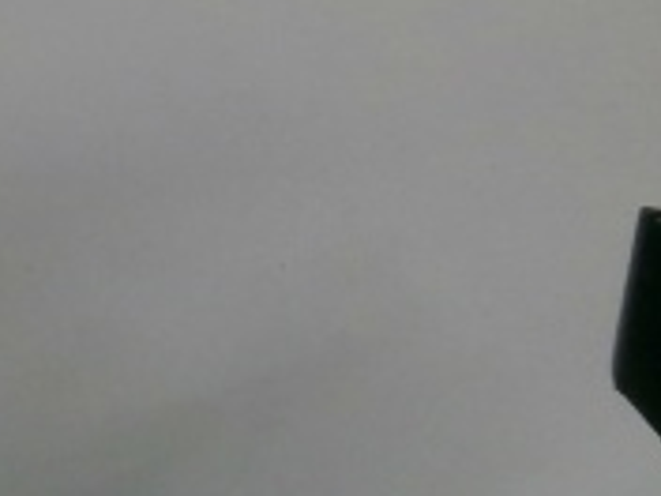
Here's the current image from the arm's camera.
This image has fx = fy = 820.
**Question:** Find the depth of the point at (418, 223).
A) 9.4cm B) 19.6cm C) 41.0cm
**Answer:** B

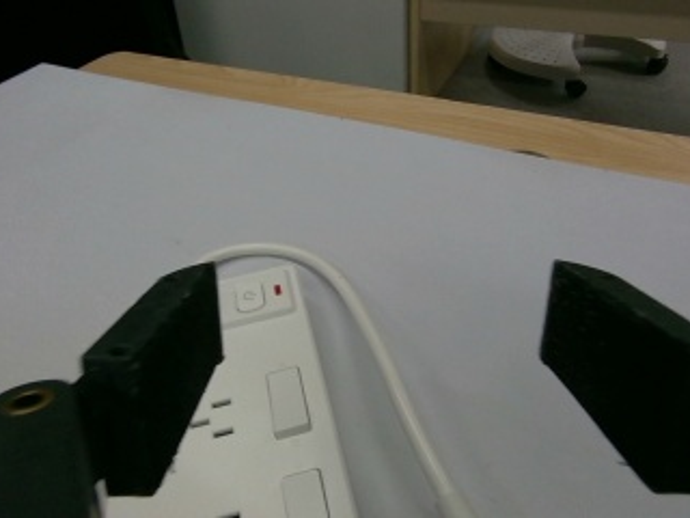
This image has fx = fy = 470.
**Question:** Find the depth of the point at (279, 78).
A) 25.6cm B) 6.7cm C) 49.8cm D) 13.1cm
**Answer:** C

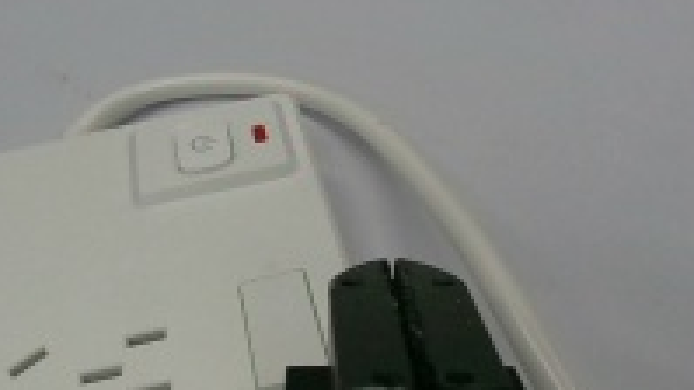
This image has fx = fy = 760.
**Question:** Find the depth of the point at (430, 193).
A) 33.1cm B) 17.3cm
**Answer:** B

